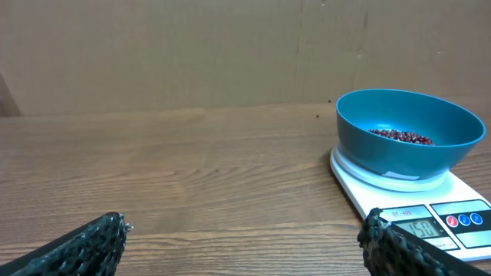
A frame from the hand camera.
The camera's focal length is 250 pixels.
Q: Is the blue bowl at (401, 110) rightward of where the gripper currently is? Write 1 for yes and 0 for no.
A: 1
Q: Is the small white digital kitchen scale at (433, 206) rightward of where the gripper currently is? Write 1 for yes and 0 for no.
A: 1
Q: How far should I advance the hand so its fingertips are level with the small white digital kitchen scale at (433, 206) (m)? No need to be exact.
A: Around 0.16 m to go.
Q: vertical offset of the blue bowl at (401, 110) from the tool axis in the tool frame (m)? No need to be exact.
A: The gripper should go 0.06 m down.
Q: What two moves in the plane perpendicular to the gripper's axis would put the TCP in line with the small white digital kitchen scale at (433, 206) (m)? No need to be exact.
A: Move 0.22 m right and 0.13 m down.
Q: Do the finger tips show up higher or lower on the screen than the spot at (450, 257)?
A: The finger tips are higher in the picture.
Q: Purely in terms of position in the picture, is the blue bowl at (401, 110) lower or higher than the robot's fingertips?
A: In the picture, the blue bowl at (401, 110) appears higher than the robot's fingertips.
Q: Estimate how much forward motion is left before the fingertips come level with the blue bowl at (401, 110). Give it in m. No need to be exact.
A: 0.30 m.
